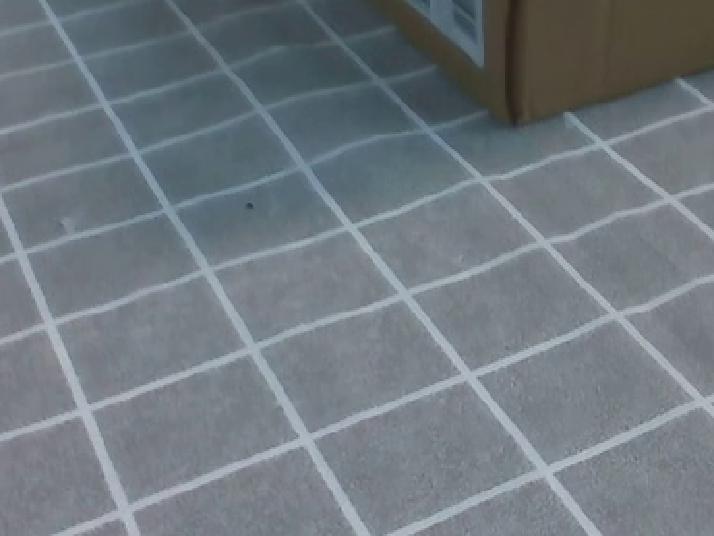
Relative to the camera, the spot at x=660, y=111 sits at a depth of 437 millimeters.
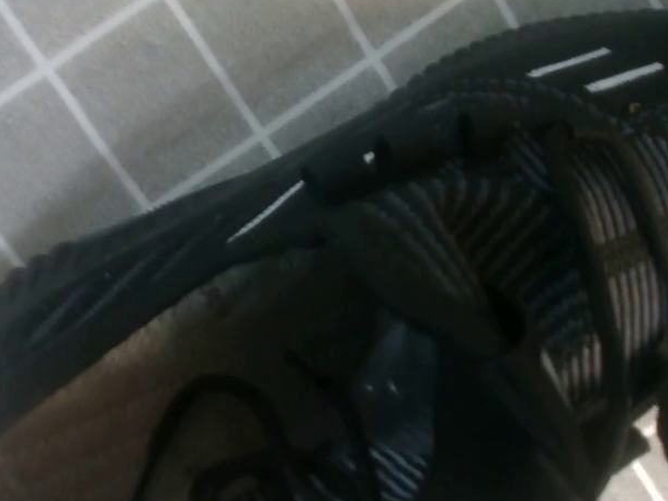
Relative to the camera, the spot at x=91, y=10 sits at a depth of 191 millimeters.
